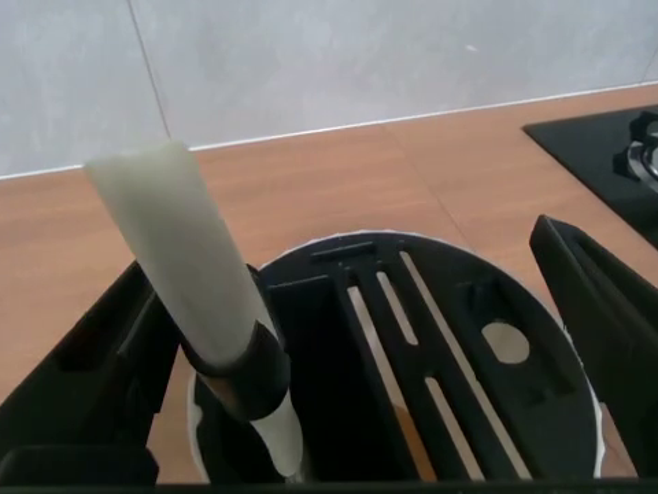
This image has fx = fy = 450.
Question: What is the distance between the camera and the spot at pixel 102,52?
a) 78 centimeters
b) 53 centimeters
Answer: b)

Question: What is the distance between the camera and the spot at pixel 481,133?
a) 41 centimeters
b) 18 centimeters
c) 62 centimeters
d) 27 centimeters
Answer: c)

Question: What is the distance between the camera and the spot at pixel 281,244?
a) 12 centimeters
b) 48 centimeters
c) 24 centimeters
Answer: b)

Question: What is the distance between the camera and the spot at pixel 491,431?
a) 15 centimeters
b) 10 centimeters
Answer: a)

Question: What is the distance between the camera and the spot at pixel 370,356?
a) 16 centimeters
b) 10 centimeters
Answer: a)

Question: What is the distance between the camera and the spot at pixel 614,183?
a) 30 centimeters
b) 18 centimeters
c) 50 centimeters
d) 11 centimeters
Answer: c)

